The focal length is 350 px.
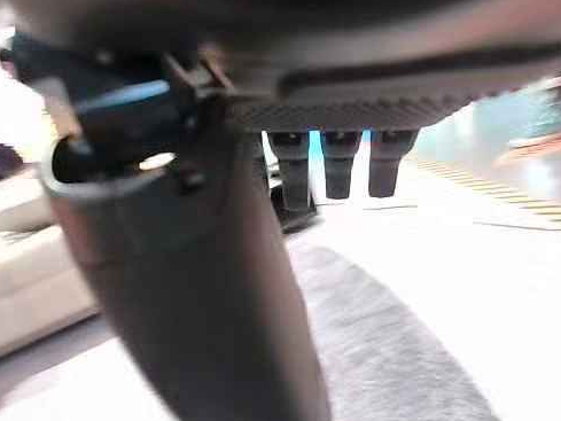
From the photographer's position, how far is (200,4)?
49 millimetres

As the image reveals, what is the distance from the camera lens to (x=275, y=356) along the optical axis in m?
0.081

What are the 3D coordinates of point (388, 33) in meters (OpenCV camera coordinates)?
(0.015, -0.025, 0.050)

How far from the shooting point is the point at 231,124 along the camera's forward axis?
0.065 metres

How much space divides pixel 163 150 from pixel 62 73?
0.061 ft

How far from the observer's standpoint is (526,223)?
710mm

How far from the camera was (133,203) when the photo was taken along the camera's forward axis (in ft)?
0.194

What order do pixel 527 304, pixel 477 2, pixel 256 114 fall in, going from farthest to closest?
pixel 527 304 > pixel 256 114 > pixel 477 2

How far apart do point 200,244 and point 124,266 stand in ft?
0.045

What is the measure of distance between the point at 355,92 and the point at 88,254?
0.178 ft

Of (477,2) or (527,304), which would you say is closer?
(477,2)

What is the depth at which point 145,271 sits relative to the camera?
6.4 centimetres

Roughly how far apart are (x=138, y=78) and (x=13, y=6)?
19mm

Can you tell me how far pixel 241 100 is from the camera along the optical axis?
0.062m

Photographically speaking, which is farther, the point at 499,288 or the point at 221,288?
the point at 499,288

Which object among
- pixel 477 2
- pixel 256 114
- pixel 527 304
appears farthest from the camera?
pixel 527 304

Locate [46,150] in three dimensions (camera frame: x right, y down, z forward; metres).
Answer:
(-0.041, -0.010, 0.065)

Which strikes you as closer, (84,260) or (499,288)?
(84,260)

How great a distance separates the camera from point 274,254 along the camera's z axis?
3.17 inches

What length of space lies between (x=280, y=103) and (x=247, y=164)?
14 mm

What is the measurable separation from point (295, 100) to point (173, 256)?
0.115 feet

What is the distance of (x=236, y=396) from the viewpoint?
3.09 inches

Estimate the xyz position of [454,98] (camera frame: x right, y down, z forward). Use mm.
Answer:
(31, -20, 59)
